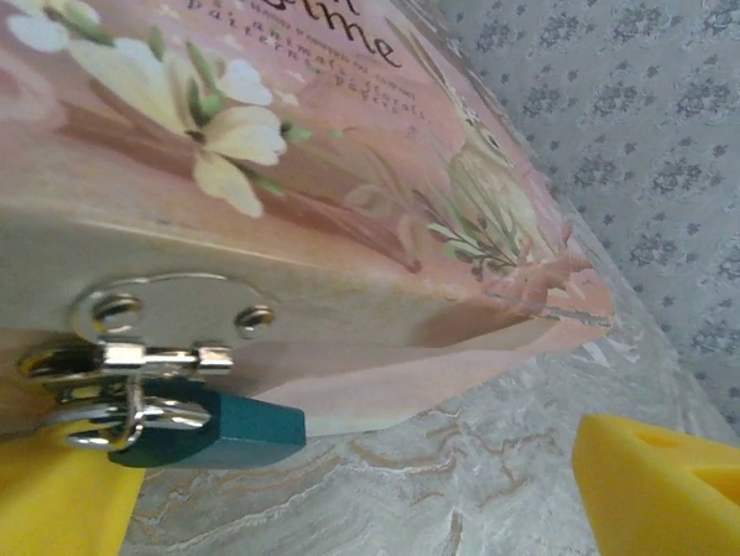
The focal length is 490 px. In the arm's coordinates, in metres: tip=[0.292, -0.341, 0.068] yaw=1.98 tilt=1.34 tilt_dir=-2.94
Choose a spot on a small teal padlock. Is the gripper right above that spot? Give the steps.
Small teal padlock: pixel (249, 432)
Going straight down, the gripper lands at: (225, 513)
Offset right in the image: about -0.023 m (as if seen from straight overhead; perspective puts the point's pixel right of the landing spot)
Offset up in the image: about -0.005 m (as if seen from straight overhead; perspective puts the point's pixel above the landing spot)
Image right, in the arm's axes = (cos(yaw), sin(yaw)) = (cos(1.98), sin(1.98)) = (-0.398, 0.917)
Image up, in the arm's axes = (-sin(yaw), cos(yaw)) = (-0.917, -0.398)
Move = offset right * image right + offset up * image up = -0.023 * (-0.398, 0.917) + (-0.005) * (-0.917, -0.398) = (0.014, -0.019) m
Target = tip + move = (0.292, -0.341) + (0.014, -0.019) = (0.306, -0.360) m
Length of the move = sqrt(0.014^2 + (-0.019)^2) = 0.024 m
Lined up (within 0.02 m)? 0.024 >= 0.02, so no
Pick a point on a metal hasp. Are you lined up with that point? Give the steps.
Metal hasp: pixel (136, 400)
Going straight down, the gripper lands at: (225, 513)
Offset right in the image: about -0.044 m
Offset up in the image: about -0.010 m (as if seen from straight overhead; perspective puts the point's pixel above the landing spot)
Image right, in the arm's axes = (cos(yaw), sin(yaw)) = (cos(1.98), sin(1.98)) = (-0.398, 0.917)
Image up, in the arm's axes = (-sin(yaw), cos(yaw)) = (-0.917, -0.398)
Move = offset right * image right + offset up * image up = -0.044 * (-0.398, 0.917) + (-0.010) * (-0.917, -0.398) = (0.027, -0.036) m
Target = tip + move = (0.292, -0.341) + (0.027, -0.036) = (0.319, -0.377) m
Length of the move = sqrt(0.027^2 + (-0.036)^2) = 0.045 m
Lined up (within 0.02 m)? 0.045 >= 0.02, so no
